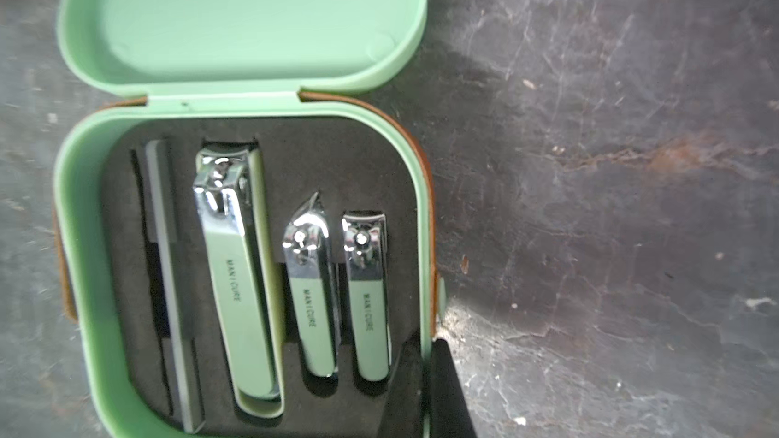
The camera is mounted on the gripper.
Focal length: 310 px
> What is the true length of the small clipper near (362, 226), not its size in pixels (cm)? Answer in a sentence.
At full length, the small clipper near (362, 226) measures close to 5 centimetres.
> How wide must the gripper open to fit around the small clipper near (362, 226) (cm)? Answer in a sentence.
From the image, the width of the small clipper near (362, 226) is estimated at 1 centimetre.
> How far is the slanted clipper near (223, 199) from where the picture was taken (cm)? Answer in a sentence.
The picture puts the slanted clipper near (223, 199) at a depth of 9 centimetres.
